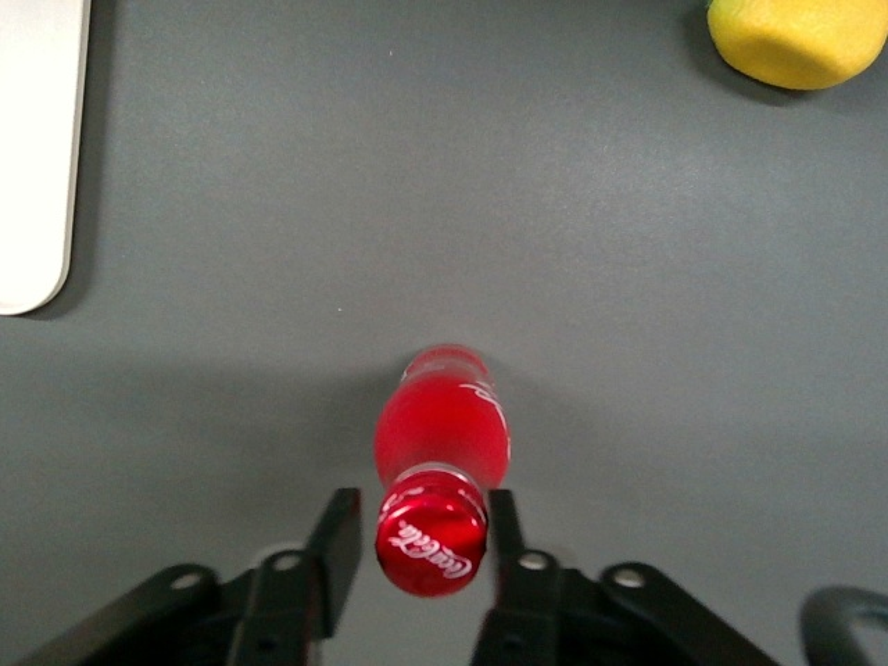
(1) will need to grip the cap seen at x=433, y=519, how wide is it
Tell me briefly.
Solution: 2.6 cm or so.
(2) What's the camera depth reading for the coke bottle? Answer in a sentence.
Solution: It's about 17.7 cm away.
(3) depth of the cap seen at x=433, y=519
Tell me briefly.
Solution: 12.7 cm, roughly.
